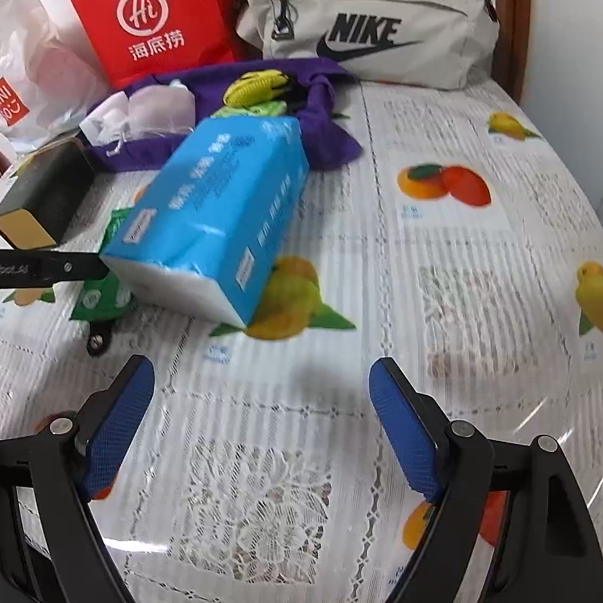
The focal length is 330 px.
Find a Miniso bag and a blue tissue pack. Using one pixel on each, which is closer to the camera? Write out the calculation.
Miniso bag: pixel (43, 88), depth ~ 38.4 cm
Blue tissue pack: pixel (197, 244), depth ~ 17.1 cm
Comparison: 17.1 < 38.4
Closer: blue tissue pack
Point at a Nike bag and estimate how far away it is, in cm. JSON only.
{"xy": [392, 23], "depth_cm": 29.4}
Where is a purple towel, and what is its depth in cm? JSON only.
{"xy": [330, 148], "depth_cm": 27.0}
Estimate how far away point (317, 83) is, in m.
0.311
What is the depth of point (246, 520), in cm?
13.1
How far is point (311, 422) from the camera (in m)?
0.158
